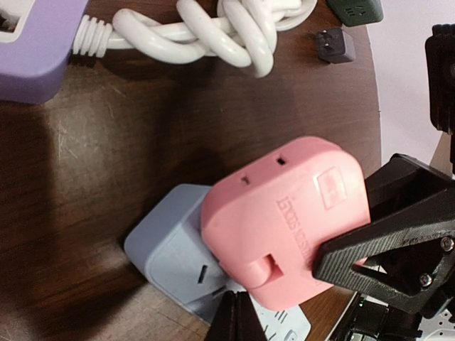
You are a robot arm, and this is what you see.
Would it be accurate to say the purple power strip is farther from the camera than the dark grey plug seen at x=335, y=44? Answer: No
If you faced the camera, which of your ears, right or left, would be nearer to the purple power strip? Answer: Right
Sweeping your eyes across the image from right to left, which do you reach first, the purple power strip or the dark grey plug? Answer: The dark grey plug
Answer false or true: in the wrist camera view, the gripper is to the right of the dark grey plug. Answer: False
